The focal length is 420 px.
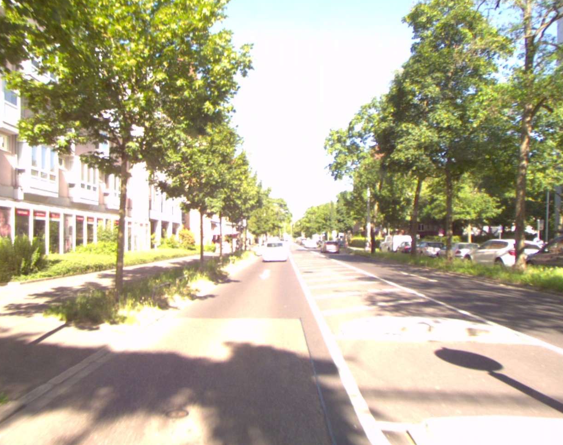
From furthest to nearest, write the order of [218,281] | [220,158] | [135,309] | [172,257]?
[172,257], [220,158], [218,281], [135,309]

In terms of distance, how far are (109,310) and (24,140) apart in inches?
161

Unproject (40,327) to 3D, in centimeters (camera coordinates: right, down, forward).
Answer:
(-432, 183, 657)

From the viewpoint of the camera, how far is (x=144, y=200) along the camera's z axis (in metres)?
34.9

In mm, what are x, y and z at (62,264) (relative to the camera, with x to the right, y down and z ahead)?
(-7985, 1457, 13572)

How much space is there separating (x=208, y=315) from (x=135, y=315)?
5.83ft

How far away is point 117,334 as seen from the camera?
6.62 metres

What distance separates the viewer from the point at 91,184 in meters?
25.8

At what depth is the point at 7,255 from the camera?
11.0 m

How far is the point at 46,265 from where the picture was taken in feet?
41.5

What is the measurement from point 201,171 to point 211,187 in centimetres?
166

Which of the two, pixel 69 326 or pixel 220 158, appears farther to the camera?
pixel 220 158

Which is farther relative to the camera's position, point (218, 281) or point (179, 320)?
point (218, 281)

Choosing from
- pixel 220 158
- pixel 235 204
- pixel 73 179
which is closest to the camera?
pixel 220 158

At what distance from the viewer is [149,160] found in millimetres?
9344

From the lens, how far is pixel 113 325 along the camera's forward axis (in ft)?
22.3

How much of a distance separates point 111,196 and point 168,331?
26.0m

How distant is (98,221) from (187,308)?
17.4 m

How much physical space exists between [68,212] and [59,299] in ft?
44.8

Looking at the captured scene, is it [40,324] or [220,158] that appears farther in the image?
[220,158]

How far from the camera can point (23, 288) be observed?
10.8 meters

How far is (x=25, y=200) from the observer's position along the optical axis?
1949 centimetres

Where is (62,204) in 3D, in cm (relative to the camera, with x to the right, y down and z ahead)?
(-1355, -111, 2312)
